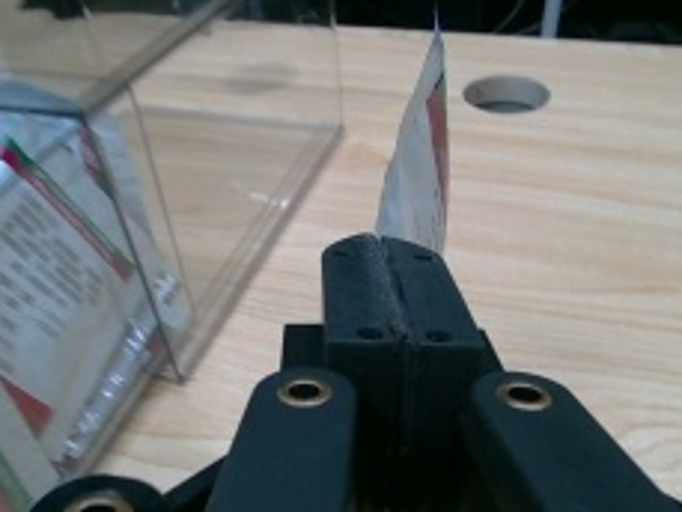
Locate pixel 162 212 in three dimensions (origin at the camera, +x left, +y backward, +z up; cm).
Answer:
(5.6, -20.2, 1.3)

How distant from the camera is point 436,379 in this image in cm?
8.0

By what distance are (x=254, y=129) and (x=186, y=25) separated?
2.45 inches

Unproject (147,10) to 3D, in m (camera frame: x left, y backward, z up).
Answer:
(0.102, -0.341, 0.130)

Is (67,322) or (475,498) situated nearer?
(475,498)

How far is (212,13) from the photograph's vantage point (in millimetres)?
214

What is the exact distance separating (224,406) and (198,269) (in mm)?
50

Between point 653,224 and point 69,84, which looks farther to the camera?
point 69,84

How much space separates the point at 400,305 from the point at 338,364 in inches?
0.64

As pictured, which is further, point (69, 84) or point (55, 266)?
point (69, 84)

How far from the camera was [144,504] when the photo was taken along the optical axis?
0.193 feet

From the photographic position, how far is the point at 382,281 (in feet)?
0.338

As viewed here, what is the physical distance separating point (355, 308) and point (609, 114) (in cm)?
31.5

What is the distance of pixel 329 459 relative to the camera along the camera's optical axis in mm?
62

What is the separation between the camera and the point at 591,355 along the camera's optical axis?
23.2 centimetres

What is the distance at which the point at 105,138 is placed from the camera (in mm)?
172

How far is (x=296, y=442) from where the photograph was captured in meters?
0.065

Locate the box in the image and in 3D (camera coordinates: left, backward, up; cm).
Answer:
(141, 93), at (5.7, -18.4, 4.6)
